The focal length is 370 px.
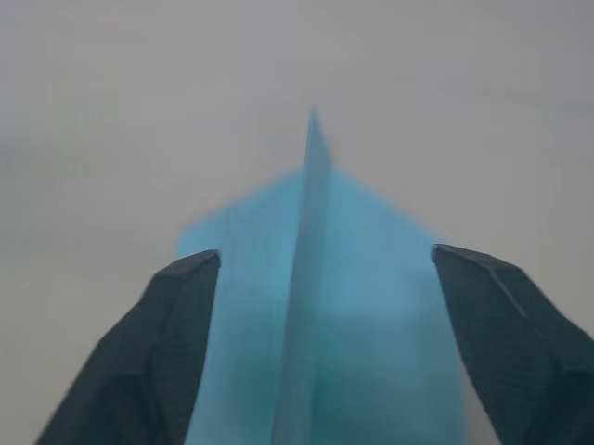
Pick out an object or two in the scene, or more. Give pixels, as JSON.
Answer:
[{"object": "central ridge", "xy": [306, 306]}]

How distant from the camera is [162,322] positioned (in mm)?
64

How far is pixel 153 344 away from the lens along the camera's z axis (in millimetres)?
60

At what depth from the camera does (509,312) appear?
0.067m

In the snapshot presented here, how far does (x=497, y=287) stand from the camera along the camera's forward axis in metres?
0.070

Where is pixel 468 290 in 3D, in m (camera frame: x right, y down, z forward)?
(0.039, 0.016, 0.083)

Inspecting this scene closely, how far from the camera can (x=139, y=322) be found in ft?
0.213

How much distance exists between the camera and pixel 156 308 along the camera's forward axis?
0.068 meters

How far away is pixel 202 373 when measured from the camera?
3.26 inches

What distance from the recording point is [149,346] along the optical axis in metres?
0.060

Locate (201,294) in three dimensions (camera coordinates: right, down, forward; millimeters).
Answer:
(-22, 17, 85)
